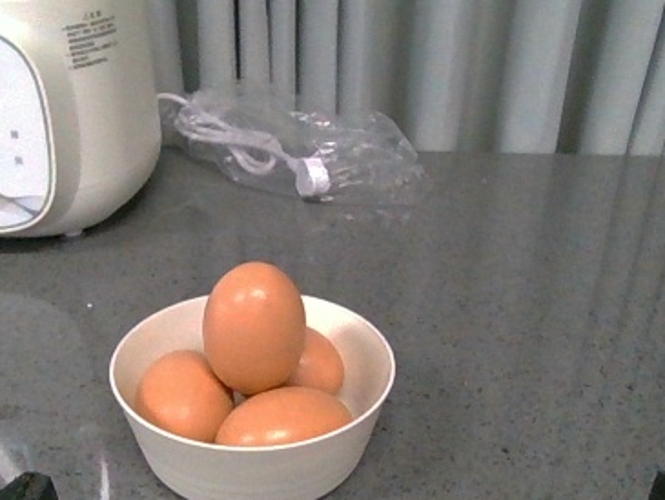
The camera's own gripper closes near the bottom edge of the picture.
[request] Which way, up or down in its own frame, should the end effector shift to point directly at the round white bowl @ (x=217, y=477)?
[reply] Move the gripper down.
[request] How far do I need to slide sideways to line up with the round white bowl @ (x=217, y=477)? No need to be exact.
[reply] 3 centimeters left, more or less.
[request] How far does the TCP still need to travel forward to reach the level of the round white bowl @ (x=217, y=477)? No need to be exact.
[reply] Still 13 centimeters.
